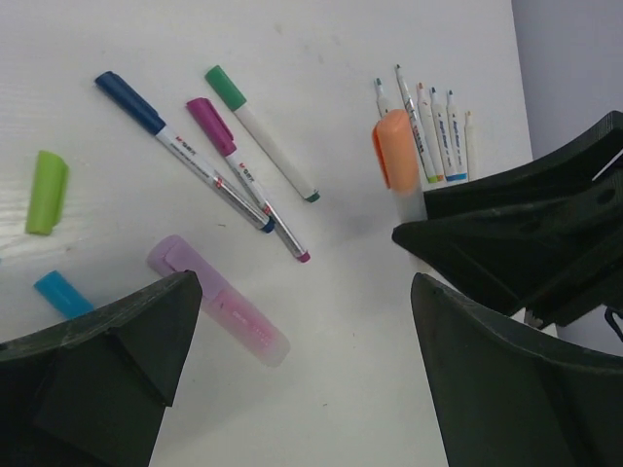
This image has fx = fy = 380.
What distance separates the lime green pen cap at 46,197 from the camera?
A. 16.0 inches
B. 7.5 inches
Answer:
B
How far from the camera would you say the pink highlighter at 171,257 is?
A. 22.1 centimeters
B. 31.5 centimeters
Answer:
A
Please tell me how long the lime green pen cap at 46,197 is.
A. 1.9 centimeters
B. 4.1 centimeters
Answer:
B
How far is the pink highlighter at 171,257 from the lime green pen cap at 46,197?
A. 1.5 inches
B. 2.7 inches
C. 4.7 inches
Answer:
B
